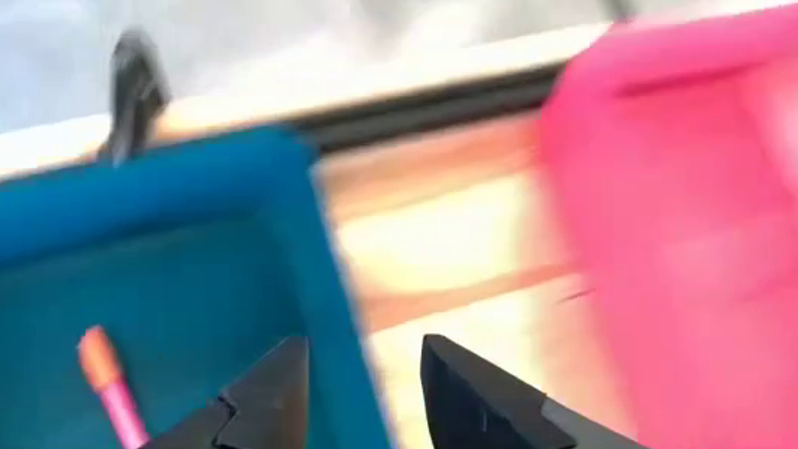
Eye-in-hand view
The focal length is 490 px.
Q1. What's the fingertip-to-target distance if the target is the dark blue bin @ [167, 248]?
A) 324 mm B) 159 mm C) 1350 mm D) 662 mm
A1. B)

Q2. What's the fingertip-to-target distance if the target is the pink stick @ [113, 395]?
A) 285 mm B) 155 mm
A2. B)

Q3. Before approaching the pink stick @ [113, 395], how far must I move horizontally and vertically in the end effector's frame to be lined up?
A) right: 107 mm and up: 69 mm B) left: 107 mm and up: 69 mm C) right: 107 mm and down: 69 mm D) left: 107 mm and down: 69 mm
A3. D)

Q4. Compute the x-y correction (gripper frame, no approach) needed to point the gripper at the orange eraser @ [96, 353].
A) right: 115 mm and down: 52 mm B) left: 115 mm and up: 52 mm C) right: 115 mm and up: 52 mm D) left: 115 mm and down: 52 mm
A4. D)

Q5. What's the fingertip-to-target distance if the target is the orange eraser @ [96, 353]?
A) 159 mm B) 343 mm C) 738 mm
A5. A)

